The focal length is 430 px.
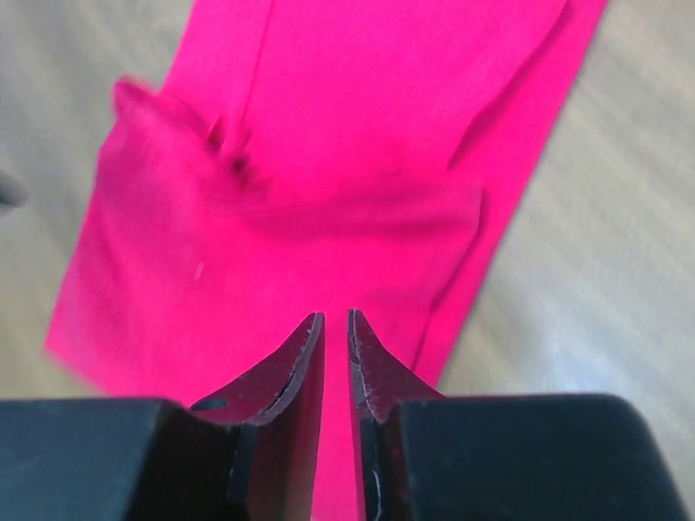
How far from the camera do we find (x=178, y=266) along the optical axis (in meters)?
0.28

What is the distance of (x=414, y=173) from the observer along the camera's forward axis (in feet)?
0.80

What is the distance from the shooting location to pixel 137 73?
0.32m

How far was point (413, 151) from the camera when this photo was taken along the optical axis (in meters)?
0.25

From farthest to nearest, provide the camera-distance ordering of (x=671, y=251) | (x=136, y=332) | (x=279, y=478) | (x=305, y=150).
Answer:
(x=136, y=332) → (x=305, y=150) → (x=671, y=251) → (x=279, y=478)

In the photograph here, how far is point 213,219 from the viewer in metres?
0.28

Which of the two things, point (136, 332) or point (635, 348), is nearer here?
point (635, 348)

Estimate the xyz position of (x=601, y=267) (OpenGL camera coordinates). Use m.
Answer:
(0.133, -0.002, -0.225)

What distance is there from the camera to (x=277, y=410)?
0.07 metres

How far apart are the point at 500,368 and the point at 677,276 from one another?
10.0 centimetres

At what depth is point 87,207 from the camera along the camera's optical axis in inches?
11.80

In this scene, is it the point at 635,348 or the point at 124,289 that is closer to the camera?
the point at 635,348

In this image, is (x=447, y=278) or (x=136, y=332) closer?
(x=447, y=278)

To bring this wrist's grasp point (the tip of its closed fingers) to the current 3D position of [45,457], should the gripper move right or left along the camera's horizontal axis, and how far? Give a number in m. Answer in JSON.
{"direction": "left", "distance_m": 0.017}

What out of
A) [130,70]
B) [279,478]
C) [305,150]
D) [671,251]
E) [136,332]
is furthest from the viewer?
[130,70]

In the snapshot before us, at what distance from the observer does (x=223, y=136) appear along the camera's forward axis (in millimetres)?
271

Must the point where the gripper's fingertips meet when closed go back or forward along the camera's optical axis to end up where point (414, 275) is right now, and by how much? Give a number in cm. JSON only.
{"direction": "forward", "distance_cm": 9.3}

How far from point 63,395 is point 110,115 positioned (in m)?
0.22

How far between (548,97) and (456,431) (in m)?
0.24

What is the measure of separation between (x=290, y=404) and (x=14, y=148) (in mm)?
405

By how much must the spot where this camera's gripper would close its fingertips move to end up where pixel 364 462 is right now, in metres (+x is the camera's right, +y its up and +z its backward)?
(0.007, -0.005, 0.096)

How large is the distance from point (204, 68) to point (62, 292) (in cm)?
18.9

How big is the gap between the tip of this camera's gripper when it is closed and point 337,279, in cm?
10.8

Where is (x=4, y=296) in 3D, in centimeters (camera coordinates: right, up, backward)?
(-28.5, -2.7, -35.0)

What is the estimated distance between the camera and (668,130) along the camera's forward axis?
0.22 meters

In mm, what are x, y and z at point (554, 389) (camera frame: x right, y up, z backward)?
(110, -67, -229)

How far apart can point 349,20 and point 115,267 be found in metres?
0.23
